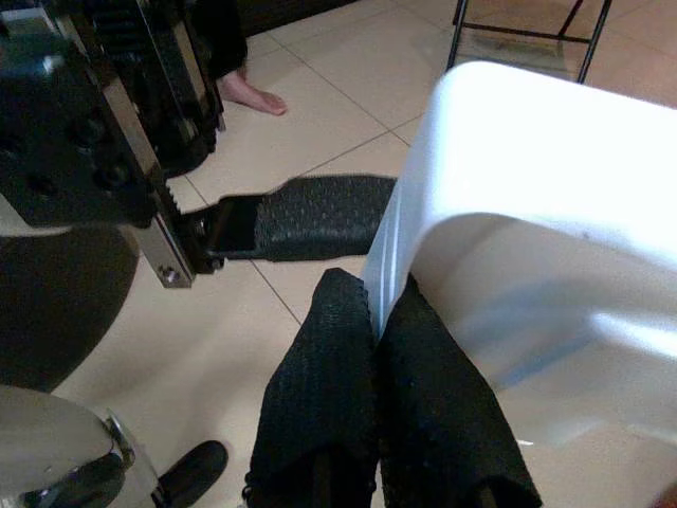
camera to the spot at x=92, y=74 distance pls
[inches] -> About 3.4 in.
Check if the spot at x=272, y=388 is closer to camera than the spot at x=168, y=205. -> Yes.
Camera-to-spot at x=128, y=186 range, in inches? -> About 3.9 in.
